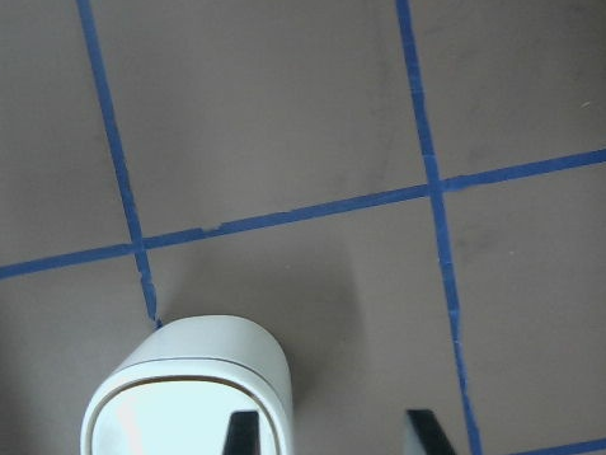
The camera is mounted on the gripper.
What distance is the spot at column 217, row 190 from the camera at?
473 millimetres from the camera.
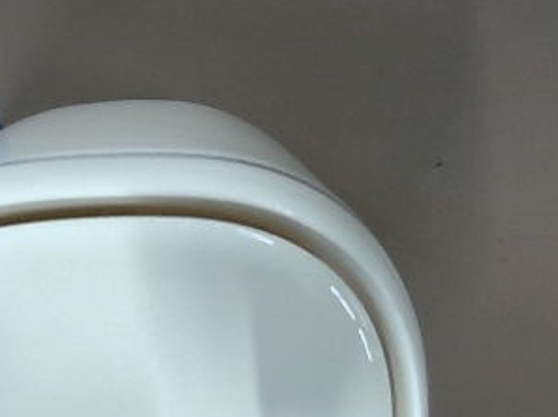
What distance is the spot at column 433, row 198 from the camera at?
314 millimetres from the camera.
